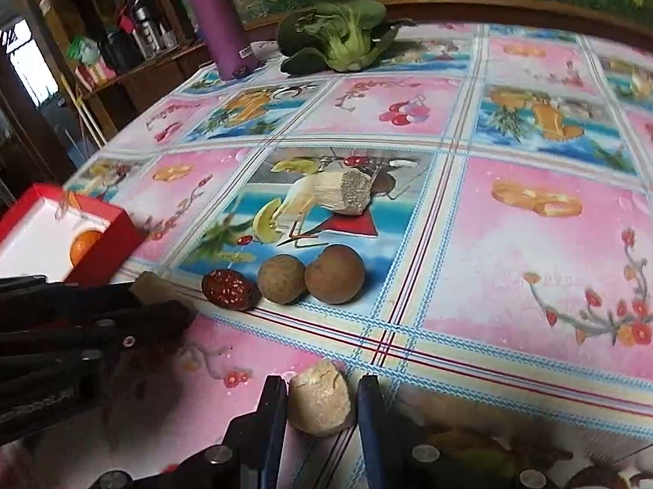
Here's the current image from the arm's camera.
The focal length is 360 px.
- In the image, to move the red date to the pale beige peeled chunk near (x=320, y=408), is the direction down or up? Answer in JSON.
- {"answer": "down"}
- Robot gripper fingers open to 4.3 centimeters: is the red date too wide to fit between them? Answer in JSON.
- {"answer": false}
